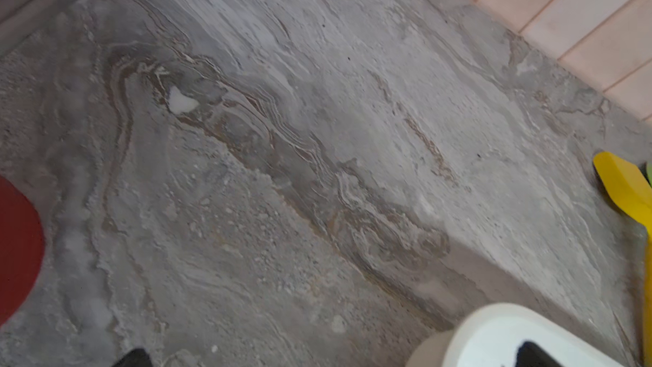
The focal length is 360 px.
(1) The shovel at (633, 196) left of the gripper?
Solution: nope
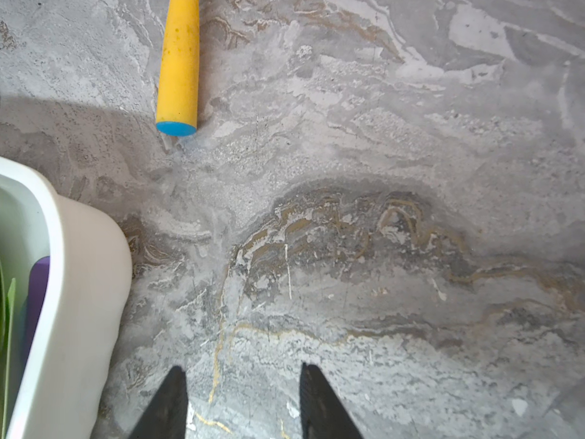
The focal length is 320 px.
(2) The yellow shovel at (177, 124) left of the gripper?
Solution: yep
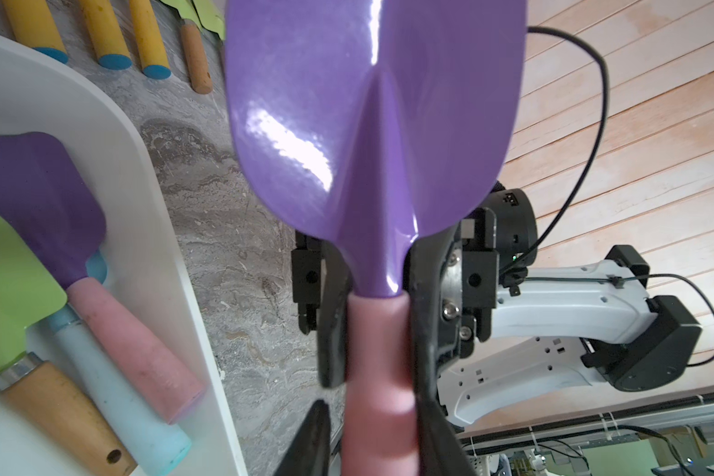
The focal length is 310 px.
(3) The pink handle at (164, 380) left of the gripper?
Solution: yep
